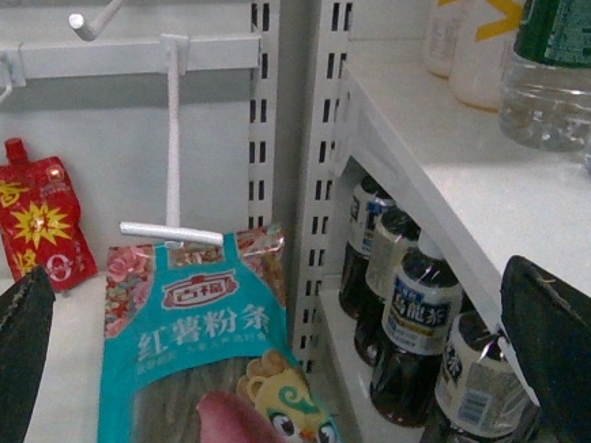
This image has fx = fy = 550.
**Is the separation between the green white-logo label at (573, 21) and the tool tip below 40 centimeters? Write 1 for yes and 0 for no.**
1

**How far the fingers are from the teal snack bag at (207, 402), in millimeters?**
355

